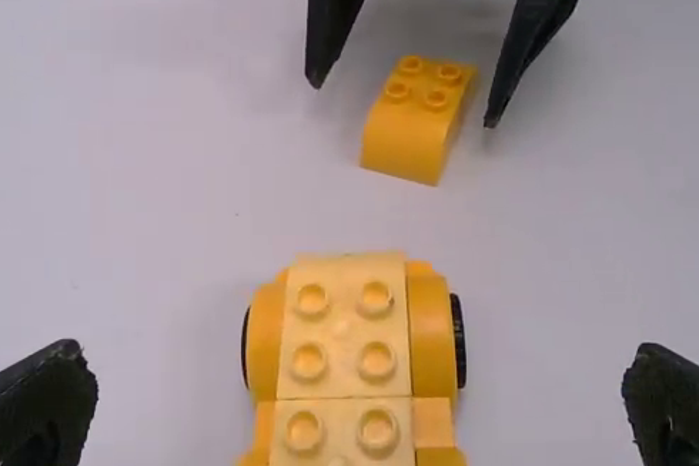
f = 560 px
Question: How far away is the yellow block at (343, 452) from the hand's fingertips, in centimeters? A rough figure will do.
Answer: 4 cm.

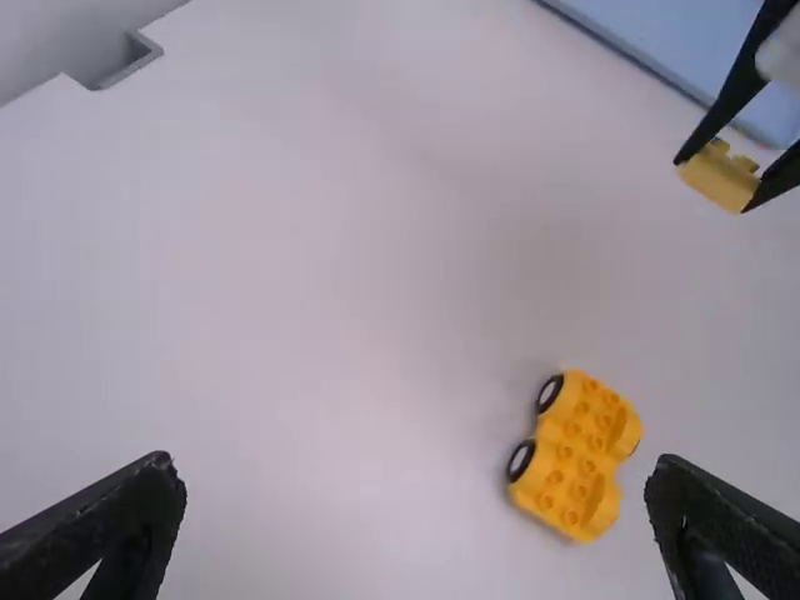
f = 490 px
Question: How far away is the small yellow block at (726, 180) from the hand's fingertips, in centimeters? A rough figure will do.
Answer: 21 cm.

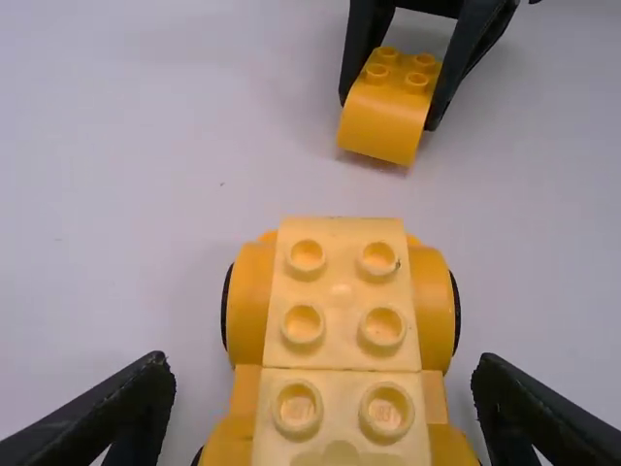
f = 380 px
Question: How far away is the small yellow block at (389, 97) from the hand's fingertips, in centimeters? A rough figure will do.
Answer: 11 cm.

